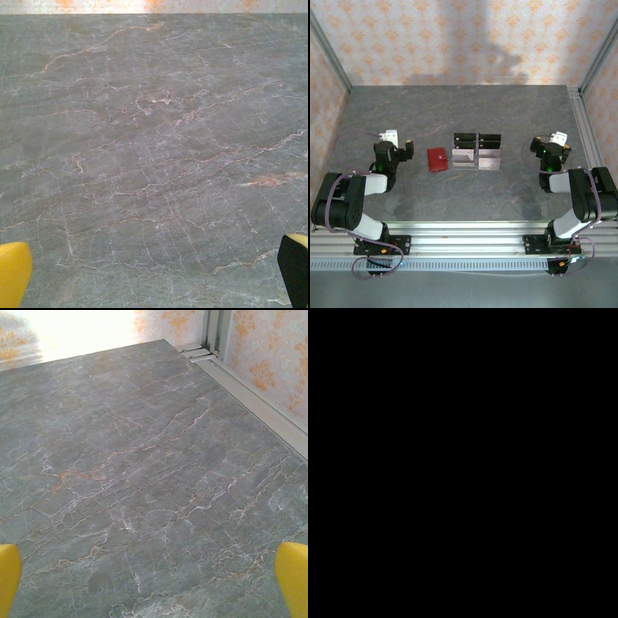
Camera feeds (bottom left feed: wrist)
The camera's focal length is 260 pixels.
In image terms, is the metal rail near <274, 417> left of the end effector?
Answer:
No.
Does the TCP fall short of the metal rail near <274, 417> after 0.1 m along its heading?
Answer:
Yes.
